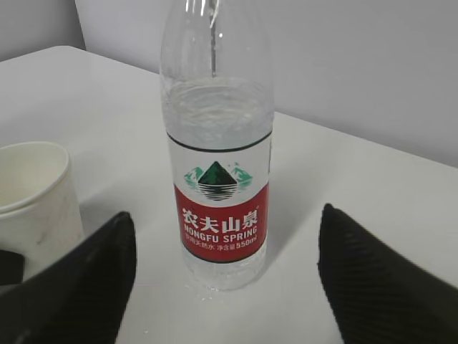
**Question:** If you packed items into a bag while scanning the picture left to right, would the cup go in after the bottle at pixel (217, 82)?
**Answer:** No

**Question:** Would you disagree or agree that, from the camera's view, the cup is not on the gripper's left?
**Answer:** Disagree

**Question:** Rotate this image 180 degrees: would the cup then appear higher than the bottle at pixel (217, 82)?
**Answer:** Yes

